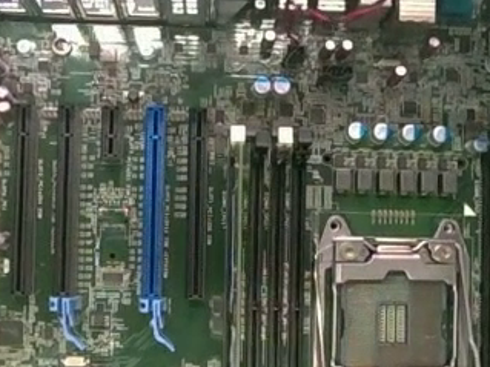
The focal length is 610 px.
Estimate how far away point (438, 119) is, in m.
0.299
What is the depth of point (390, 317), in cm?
29.3
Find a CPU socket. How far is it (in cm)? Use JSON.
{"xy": [390, 337], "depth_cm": 29.3}
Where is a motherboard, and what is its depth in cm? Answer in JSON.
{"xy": [248, 240], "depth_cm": 29.3}
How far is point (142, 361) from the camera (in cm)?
29.0
